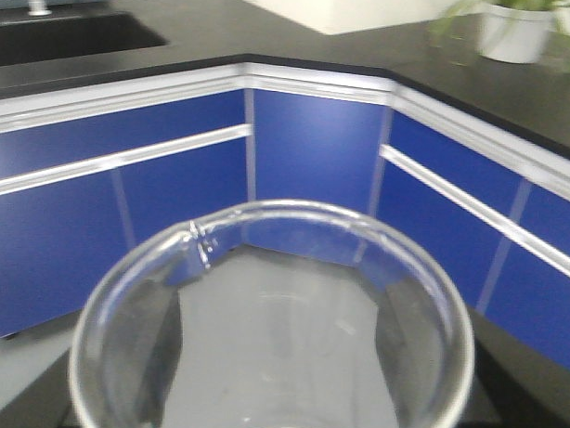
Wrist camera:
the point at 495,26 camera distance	1.118 m
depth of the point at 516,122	0.843 m
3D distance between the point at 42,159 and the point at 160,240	1.079 m
